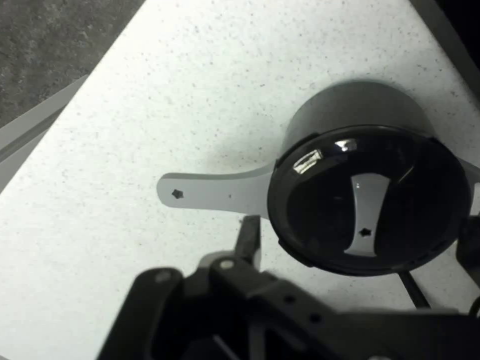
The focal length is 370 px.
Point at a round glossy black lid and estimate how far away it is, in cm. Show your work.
Pixel: (323, 205)
Opposite edges: (267, 200), (471, 200)
Size in pixels = 471 - 267 = 204 px
Real size ≈ 11.1 cm
Distance from the camera = focal length × real size / size in pixels = 370 × 11.1 / 204 = 20.1 cm
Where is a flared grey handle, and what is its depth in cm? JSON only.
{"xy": [366, 213], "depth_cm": 19.8}
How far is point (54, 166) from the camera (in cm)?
32.1
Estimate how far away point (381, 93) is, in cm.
22.5
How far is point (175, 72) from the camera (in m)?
0.26
